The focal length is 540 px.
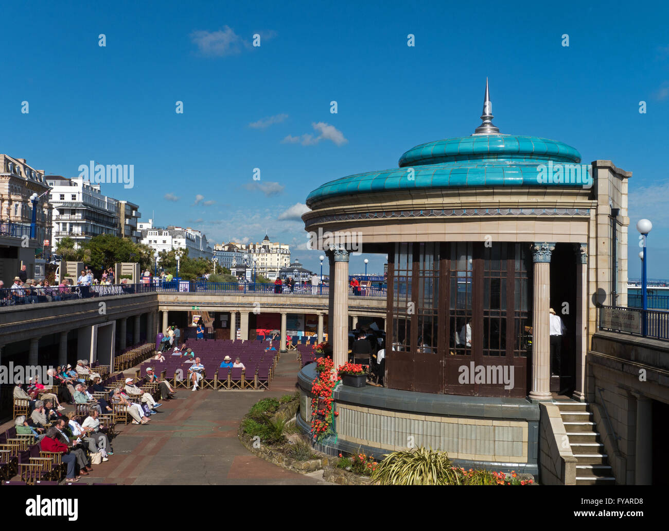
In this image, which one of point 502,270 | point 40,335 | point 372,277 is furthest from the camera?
point 372,277

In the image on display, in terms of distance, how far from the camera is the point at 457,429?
12.5 metres

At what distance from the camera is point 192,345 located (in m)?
32.6

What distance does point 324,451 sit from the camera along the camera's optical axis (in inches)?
562

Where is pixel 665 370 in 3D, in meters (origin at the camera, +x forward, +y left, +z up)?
(9.42, -5.78, -1.83)

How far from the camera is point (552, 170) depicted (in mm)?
12508

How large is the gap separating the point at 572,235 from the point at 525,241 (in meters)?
1.12

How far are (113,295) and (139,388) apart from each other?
1028 cm

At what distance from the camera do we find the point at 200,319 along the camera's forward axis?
4222 centimetres

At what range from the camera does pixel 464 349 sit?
13.3 meters

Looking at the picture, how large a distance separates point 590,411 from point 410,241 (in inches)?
225

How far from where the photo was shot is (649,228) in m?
10.3

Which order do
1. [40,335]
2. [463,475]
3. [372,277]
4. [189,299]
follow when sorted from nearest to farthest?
[463,475] < [40,335] < [189,299] < [372,277]

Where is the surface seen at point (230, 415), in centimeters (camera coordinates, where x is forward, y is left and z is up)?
(1984, 383, -550)

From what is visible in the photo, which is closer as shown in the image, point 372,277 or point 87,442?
point 87,442

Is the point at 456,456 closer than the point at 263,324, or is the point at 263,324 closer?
the point at 456,456

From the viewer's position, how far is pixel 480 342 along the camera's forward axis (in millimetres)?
13109

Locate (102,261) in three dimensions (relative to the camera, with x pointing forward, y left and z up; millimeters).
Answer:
(78000, 33545, 594)

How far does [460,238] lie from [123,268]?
1244 inches

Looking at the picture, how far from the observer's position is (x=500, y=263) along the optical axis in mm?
13211

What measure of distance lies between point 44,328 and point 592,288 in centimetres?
1939

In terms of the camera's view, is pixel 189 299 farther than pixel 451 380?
Yes
